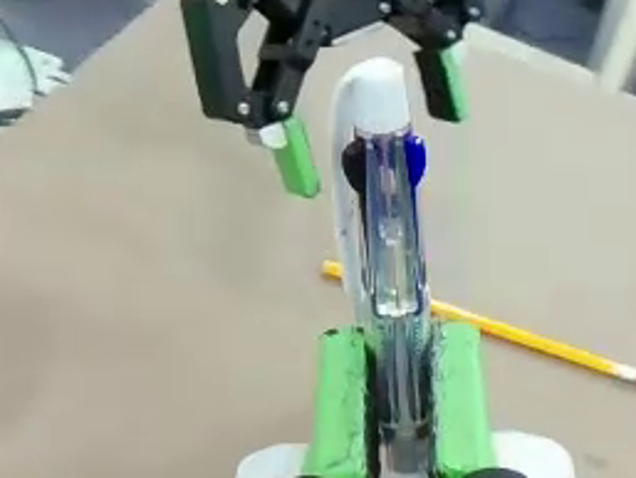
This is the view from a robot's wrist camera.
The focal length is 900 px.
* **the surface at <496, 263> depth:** 52.0 cm.
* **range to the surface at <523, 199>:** 56.9 cm.
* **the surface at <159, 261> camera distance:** 49.1 cm.
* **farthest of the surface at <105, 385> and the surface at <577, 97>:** The surface at <577, 97>.
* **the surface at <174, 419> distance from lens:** 41.6 cm.
